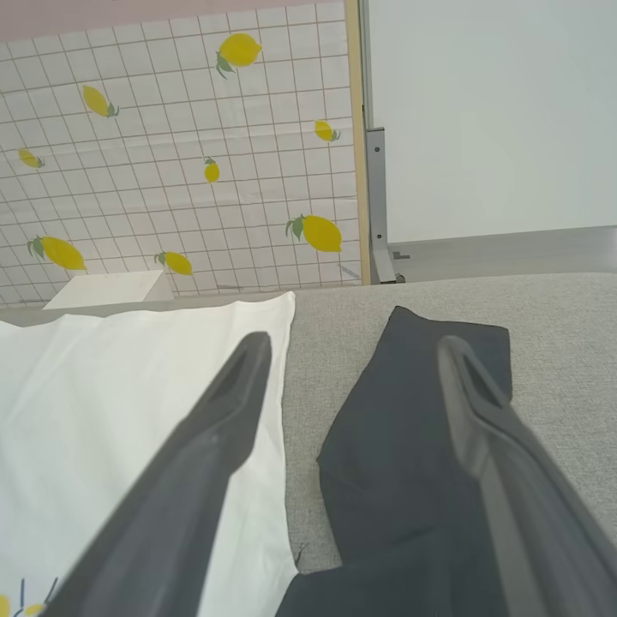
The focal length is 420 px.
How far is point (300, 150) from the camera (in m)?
0.77
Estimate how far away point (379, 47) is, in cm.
81.4
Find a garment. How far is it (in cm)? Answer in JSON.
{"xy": [400, 494], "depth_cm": 22.4}
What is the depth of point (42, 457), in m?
0.27
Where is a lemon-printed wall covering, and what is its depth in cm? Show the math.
Position in the image: (15, 165)
Edge pixels: (62, 34), (79, 274)
Size in pixels = √((79 - 62)² + (274 - 34)²) = 241 px
Physical size ≈ 46.9 cm
Depth = focal length · physical size / size in pixels = 420 · 46.9 / 241 = 81.7 cm
